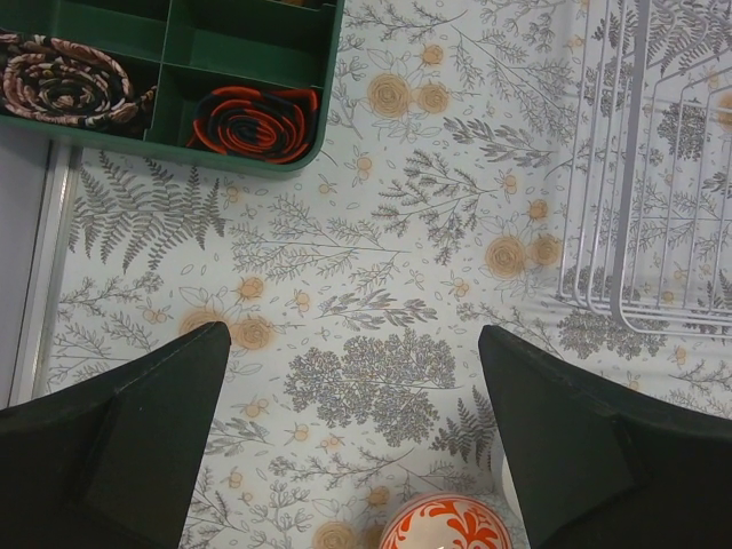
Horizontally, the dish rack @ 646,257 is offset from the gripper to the right.
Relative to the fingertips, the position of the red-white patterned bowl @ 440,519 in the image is lower.
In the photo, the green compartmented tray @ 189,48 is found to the left of the gripper.
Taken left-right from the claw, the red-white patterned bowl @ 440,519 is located 7.7 cm to the right.
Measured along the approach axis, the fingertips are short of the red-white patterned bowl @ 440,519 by 0.9 cm.
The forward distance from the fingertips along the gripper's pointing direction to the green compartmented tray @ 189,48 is 29.2 cm.
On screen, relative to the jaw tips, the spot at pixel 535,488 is lower.
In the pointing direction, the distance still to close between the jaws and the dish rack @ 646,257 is 21.8 cm.
